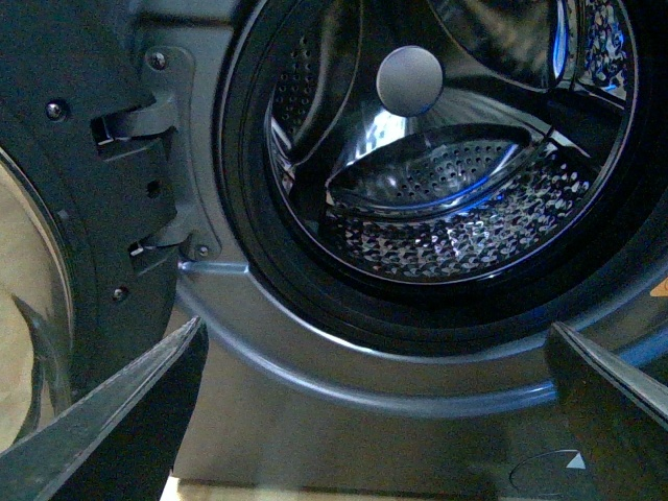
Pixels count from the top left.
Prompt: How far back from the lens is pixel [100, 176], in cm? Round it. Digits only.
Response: 23

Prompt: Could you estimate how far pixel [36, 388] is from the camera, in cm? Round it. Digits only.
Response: 20

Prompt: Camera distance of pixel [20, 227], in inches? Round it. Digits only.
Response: 8

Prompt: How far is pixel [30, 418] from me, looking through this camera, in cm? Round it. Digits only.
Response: 21

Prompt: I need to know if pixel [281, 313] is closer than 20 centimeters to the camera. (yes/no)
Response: No

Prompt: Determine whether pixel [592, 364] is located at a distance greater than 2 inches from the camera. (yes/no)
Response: Yes

